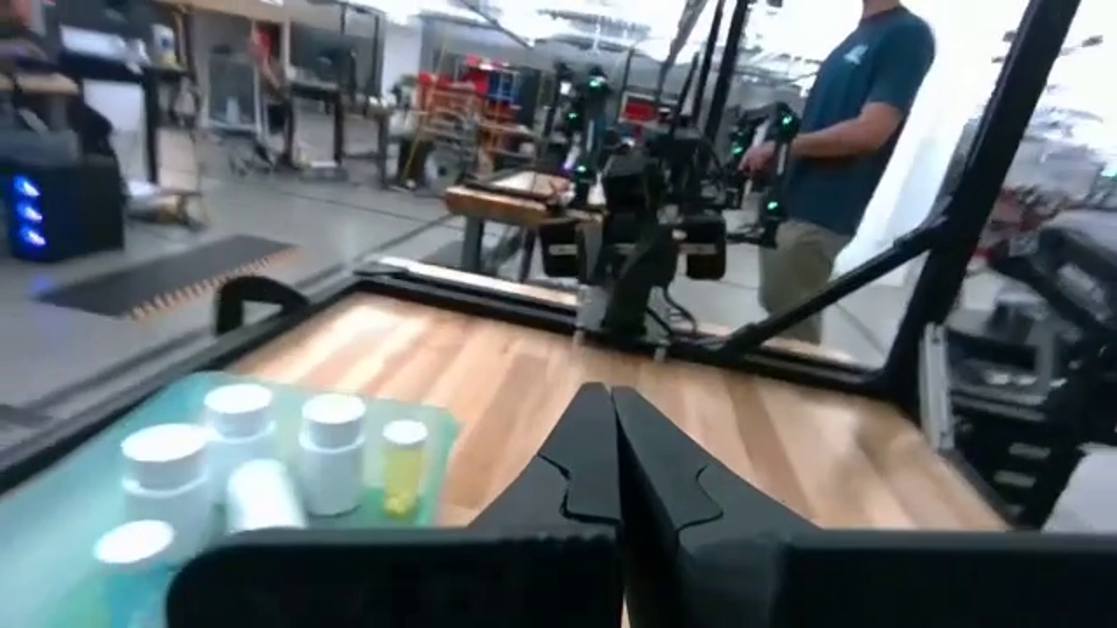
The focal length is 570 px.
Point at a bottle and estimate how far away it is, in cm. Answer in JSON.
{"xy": [332, 435], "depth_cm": 35.2}
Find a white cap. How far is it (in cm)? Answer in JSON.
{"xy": [164, 447], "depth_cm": 30.1}
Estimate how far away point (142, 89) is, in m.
3.556
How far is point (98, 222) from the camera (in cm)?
300.1
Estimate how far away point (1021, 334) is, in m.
2.258
